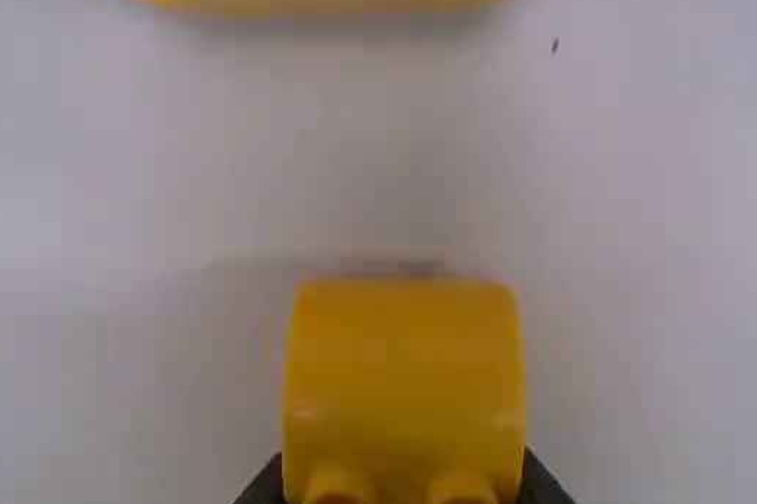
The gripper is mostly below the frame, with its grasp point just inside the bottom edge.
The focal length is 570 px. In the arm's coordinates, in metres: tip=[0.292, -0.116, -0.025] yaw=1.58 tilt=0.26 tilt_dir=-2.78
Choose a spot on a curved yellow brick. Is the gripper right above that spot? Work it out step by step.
Curved yellow brick: at (404, 356)
Spot straight below the gripper: (401, 480)
Gap right in the picture: about 0.001 m
Gap up in the picture: about 0.026 m
Picture right, in the arm's axes = (cos(yaw), sin(yaw)) = (cos(1.58), sin(1.58)) = (-0.009, 1.000)
Picture up, in the arm's axes = (-sin(yaw), cos(yaw)) = (-1.000, -0.009)
Move = gap right * picture right + gap up * picture up = 0.001 * (-0.009, 1.000) + 0.026 * (-1.000, -0.009) = (-0.026, 0.001) m
New position = tip + move = (0.292, -0.116) + (-0.026, 0.001) = (0.266, -0.115) m
Length of the move = sqrt((-0.026)^2 + 0.001^2) = 0.026 m
Lined up (within 0.02 m)? 0.026 >= 0.02, so no
